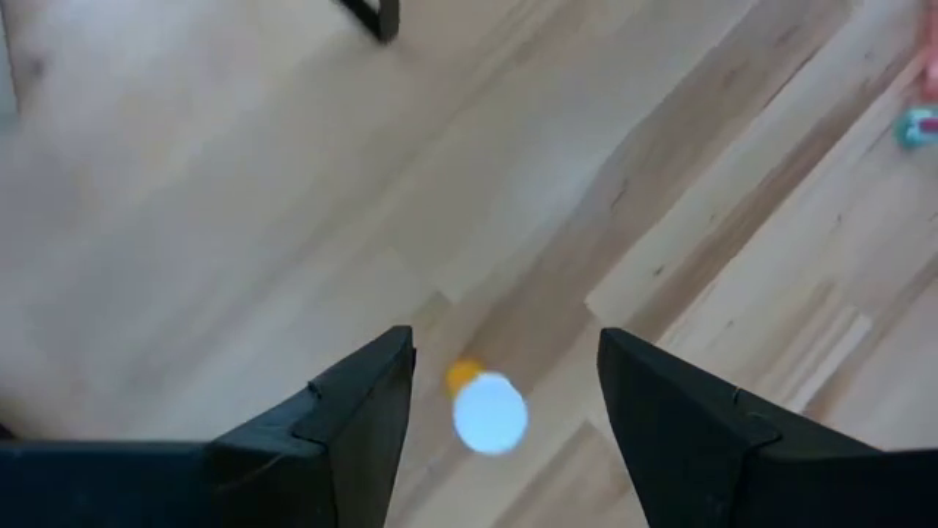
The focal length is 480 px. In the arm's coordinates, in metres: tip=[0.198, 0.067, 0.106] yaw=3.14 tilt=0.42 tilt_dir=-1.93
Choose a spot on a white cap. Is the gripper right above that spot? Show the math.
White cap: pixel (490, 409)
Where the gripper would land: (456, 320)
Offset right in the image ≈ 0.005 m
Offset up in the image ≈ -0.028 m
Image right, in the arm's axes = (cos(yaw), sin(yaw)) = (cos(3.14), sin(3.14)) = (-1.000, 0.002)
Image up, in the arm's axes = (-sin(yaw), cos(yaw)) = (-0.002, -1.000)
Move = offset right × image right + offset up × image up = 0.005 × (-1.000, 0.002) + (-0.028) × (-0.002, -1.000) = (-0.005, 0.028) m
Target = tip + move = (0.198, 0.067) + (-0.005, 0.028) = (0.193, 0.095) m
Length of the move = √((-0.005)² + 0.028²) = 0.028 m
Lined up (within 0.02 m)? 0.028 ≥ 0.02, so no
